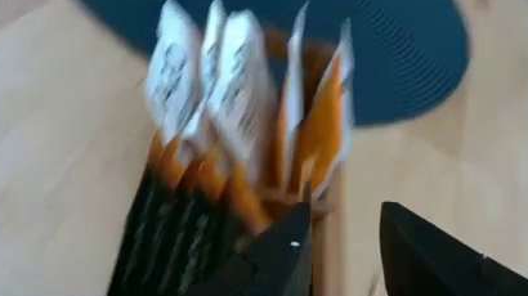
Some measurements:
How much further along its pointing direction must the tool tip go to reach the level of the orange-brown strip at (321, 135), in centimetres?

5.7 centimeters.

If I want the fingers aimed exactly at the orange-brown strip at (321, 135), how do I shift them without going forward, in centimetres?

Correction is 0.0 centimeters to the left and 0.5 centimeters up.

